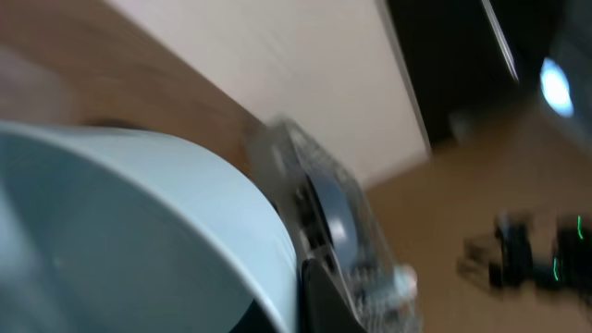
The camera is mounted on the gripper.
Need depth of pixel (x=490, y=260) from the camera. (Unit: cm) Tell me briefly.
I'd say 51.2 centimeters.
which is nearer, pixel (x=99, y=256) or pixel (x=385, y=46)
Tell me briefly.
Looks like pixel (x=99, y=256).
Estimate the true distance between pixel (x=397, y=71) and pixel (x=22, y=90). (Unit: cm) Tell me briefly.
Straight line: 72.4 centimeters.
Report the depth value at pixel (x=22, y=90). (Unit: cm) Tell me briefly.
Somewhere near 26.7 centimeters.
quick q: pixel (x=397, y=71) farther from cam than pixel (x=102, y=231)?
Yep.
